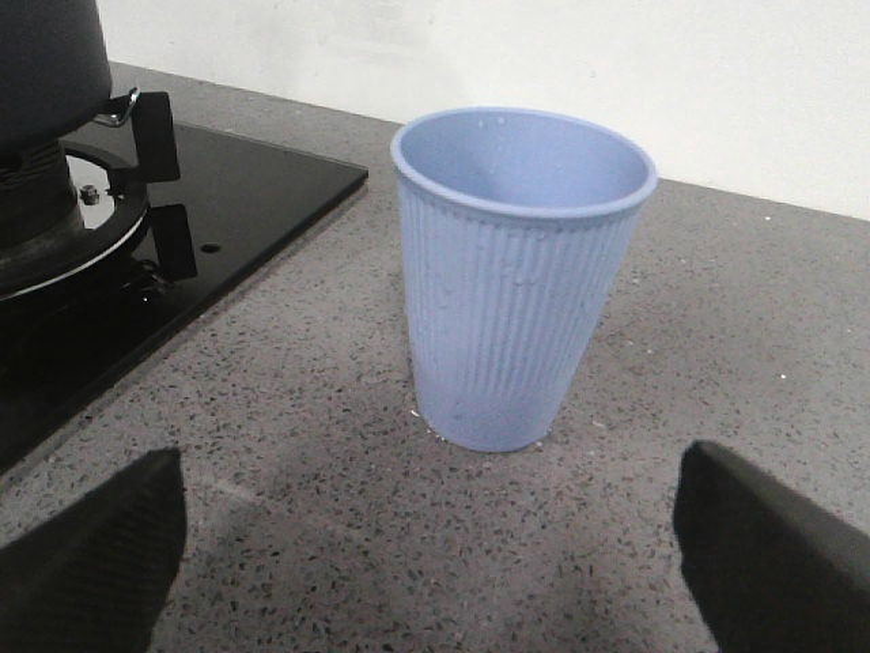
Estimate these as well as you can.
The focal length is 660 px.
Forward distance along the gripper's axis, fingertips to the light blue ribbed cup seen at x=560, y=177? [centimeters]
13.0 centimeters

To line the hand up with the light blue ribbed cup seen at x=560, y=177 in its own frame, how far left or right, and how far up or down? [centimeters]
Right by 4.2 centimeters, up by 3.4 centimeters

